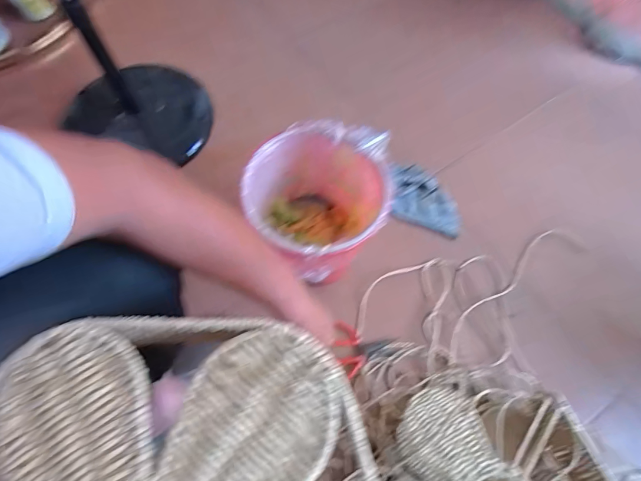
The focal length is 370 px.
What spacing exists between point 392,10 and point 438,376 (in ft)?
3.55

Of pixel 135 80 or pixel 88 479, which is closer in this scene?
pixel 88 479

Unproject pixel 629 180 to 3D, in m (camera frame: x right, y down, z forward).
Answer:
(0.733, -0.142, 0.878)

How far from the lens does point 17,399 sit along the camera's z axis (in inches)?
11.24

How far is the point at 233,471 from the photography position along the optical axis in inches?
10.31

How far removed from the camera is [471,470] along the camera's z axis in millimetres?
545

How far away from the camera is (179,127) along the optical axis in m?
0.99

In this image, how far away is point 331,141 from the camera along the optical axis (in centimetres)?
65.6

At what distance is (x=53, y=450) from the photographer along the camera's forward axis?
0.893ft

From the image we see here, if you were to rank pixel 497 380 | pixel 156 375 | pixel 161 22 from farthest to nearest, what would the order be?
pixel 161 22, pixel 497 380, pixel 156 375

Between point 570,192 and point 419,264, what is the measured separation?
43.2 centimetres

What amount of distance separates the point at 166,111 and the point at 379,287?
710 mm

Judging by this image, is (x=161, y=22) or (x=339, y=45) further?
(x=161, y=22)

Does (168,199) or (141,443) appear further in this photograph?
(168,199)

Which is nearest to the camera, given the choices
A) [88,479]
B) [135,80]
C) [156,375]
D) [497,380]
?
[88,479]

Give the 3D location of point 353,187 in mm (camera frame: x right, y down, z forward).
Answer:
(62, -100, 701)

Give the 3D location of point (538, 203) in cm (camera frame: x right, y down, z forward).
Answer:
(53.5, -9.2, 91.2)

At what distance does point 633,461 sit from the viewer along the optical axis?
67.8 centimetres

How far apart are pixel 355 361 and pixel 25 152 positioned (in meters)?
0.64

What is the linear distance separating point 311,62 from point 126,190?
840 millimetres

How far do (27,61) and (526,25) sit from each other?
1.40 m

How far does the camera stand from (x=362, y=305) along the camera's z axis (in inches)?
30.76

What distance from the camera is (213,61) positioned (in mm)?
1214
